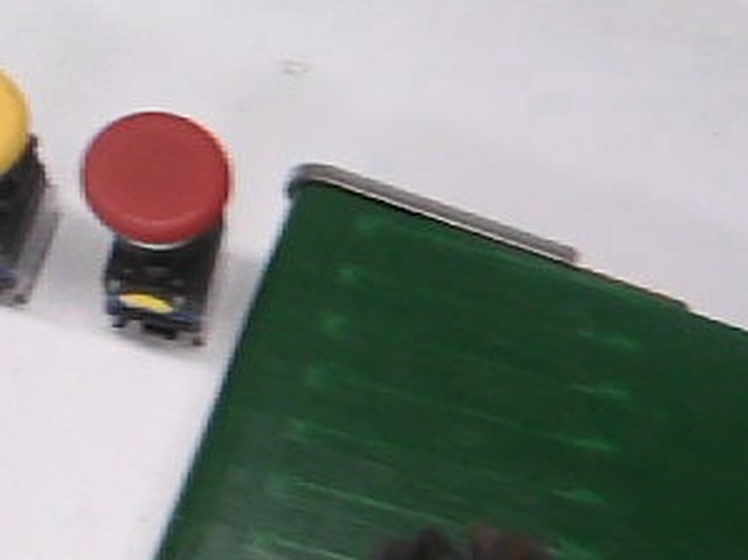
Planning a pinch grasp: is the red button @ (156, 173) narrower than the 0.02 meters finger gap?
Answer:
nope
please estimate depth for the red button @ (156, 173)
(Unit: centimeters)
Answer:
31.5 centimeters
